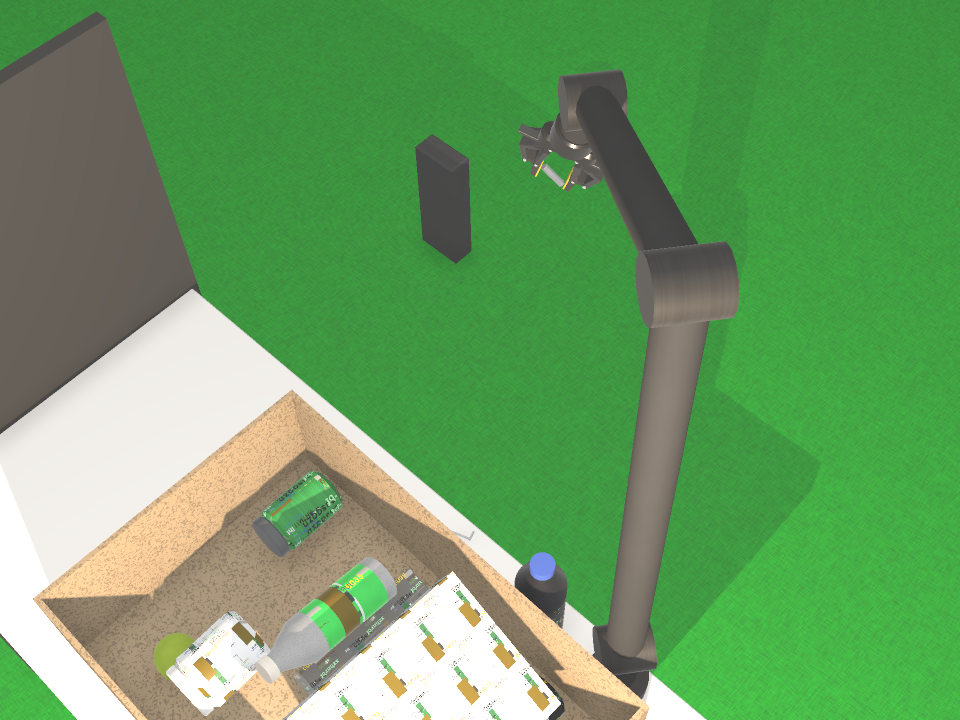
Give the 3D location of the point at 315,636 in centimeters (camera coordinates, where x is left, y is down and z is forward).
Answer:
(18.8, 31.5, 135.9)

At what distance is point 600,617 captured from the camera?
2.203 meters

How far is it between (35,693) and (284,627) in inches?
39.30

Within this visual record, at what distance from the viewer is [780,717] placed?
6.876 feet

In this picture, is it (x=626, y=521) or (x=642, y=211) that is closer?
(x=642, y=211)

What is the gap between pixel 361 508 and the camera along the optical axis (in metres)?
1.636

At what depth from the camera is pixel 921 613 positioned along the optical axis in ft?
7.217

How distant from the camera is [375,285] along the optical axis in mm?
2639

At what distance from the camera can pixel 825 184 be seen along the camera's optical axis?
2.789m

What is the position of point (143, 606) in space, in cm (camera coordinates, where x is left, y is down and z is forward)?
(44.1, 32.3, 156.0)

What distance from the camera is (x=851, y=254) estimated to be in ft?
8.767

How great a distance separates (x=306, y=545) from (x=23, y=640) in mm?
379

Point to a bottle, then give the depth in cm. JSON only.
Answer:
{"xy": [329, 618], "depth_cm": 137.3}

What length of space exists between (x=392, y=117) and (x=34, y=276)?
147.9 centimetres

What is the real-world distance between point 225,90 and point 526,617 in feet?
6.512

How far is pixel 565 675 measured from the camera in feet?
4.724

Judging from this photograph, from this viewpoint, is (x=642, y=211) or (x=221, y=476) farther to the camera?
(x=221, y=476)

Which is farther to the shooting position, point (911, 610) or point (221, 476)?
point (911, 610)
